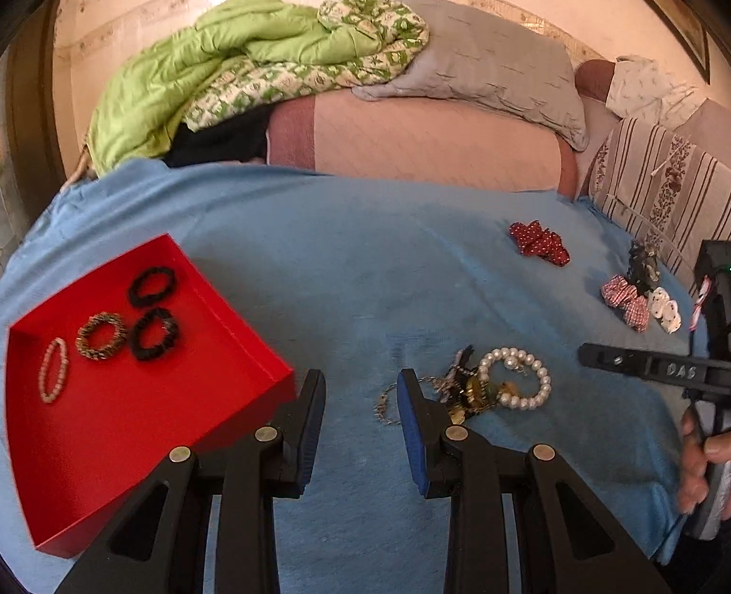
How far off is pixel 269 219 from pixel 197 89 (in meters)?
0.44

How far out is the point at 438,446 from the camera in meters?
0.07

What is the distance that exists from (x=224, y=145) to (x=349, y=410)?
0.61 m

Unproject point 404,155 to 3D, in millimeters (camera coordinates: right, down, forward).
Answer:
(83, -296, 557)

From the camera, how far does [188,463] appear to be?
0.195ft

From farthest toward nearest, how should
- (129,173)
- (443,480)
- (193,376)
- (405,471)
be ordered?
(129,173), (193,376), (405,471), (443,480)

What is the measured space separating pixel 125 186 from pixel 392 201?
535mm

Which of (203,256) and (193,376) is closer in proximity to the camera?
(193,376)

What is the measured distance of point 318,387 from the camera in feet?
0.35

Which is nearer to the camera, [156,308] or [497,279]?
[156,308]

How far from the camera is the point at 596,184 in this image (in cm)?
58.1

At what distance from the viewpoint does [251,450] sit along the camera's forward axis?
69 millimetres

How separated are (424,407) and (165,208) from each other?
0.47 metres

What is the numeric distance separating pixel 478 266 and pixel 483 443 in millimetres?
295

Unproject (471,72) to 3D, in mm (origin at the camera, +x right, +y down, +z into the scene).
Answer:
(239, -504, 478)

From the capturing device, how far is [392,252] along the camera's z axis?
33.8 centimetres

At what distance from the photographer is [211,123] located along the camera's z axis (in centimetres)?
48.1

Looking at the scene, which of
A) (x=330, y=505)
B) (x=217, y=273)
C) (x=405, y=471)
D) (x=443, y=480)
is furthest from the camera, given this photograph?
(x=217, y=273)

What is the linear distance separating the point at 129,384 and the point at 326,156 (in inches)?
20.79

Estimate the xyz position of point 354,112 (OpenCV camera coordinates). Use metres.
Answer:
(-0.022, -0.375, 0.510)

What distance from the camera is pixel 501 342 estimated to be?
24.7cm

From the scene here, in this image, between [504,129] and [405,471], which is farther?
[504,129]

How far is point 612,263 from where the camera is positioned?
40.0 centimetres
